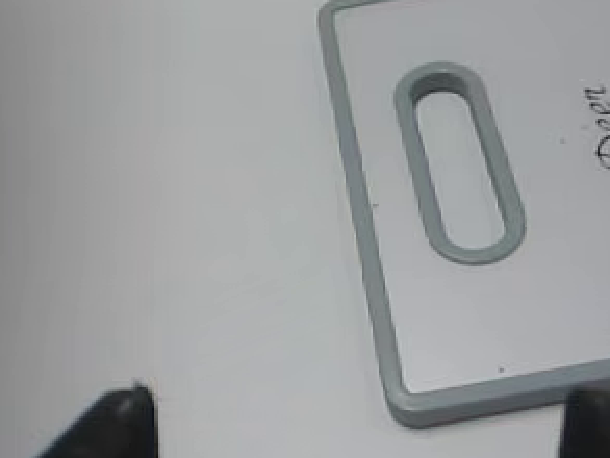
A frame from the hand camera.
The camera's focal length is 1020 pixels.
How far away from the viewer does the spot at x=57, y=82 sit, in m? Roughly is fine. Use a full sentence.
Measured from the camera, the spot at x=57, y=82 is 0.50m away.
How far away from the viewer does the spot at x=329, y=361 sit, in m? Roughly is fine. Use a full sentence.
Measured from the camera, the spot at x=329, y=361 is 0.38m away.
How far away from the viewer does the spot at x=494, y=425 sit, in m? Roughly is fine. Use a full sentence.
Measured from the camera, the spot at x=494, y=425 is 0.36m away.
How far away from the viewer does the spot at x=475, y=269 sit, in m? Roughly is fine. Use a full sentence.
Measured from the camera, the spot at x=475, y=269 is 0.39m away.
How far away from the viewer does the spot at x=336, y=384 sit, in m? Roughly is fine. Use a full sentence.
Measured from the camera, the spot at x=336, y=384 is 0.37m away.
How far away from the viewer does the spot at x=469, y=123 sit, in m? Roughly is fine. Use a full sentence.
Measured from the camera, the spot at x=469, y=123 is 0.44m away.
